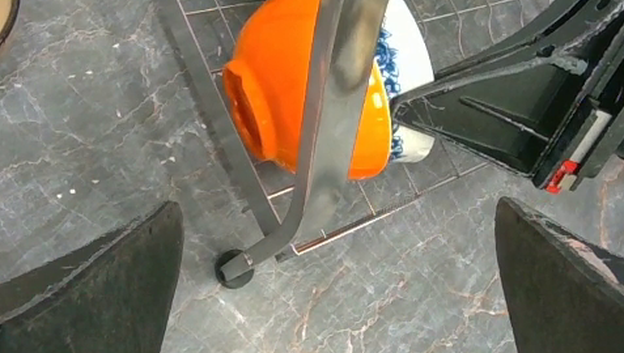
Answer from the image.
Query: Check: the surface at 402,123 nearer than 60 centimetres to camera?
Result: yes
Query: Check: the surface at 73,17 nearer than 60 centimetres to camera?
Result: yes
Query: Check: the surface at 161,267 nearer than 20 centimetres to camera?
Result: yes
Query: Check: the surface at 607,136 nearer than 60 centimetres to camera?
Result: yes
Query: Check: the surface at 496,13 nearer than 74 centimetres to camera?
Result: yes
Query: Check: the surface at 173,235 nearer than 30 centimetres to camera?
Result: yes
